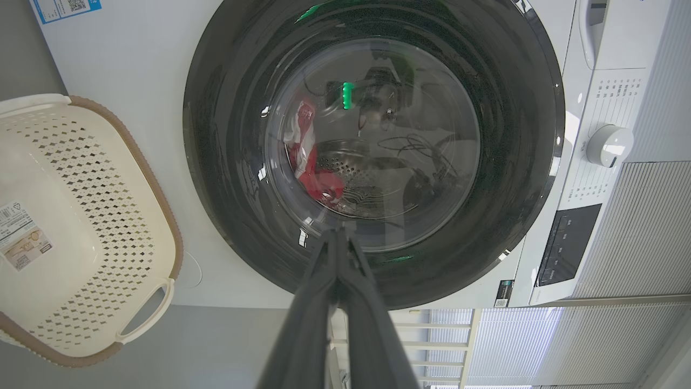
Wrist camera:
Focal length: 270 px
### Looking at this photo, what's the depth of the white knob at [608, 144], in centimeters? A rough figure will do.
approx. 34 centimeters

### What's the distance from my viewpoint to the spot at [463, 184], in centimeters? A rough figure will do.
approx. 36 centimeters

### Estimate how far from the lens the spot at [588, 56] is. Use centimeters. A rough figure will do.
approx. 31 centimeters

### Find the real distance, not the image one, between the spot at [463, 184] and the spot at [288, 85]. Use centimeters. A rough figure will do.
approx. 27 centimeters

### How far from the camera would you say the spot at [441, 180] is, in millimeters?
approx. 376 millimeters

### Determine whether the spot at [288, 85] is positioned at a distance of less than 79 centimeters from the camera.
yes

